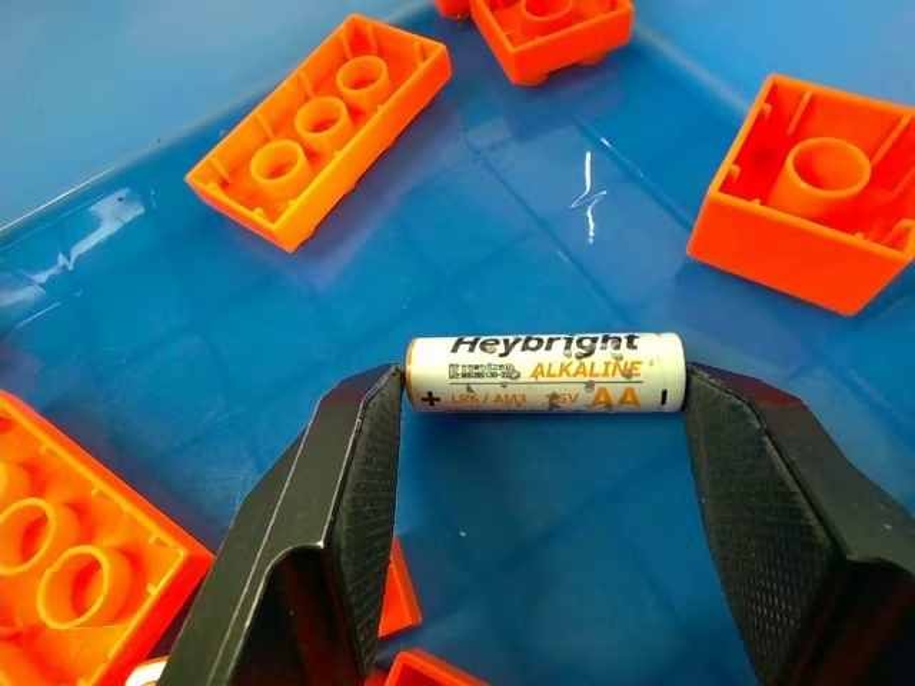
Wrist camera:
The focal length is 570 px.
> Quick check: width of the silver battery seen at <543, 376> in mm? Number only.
14
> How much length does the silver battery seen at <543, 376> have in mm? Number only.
48
